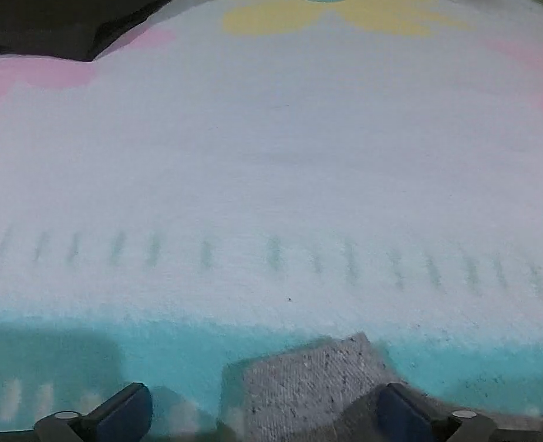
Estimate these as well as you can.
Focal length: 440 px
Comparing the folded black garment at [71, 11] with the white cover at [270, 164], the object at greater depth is the folded black garment.
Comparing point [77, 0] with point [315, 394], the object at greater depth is point [77, 0].
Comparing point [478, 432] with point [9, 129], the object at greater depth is point [9, 129].
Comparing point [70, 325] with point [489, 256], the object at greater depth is point [489, 256].
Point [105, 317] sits 16.7 centimeters from the camera.
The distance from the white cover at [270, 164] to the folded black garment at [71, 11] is 27.4 centimeters.
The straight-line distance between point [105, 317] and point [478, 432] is 14.4 centimeters.
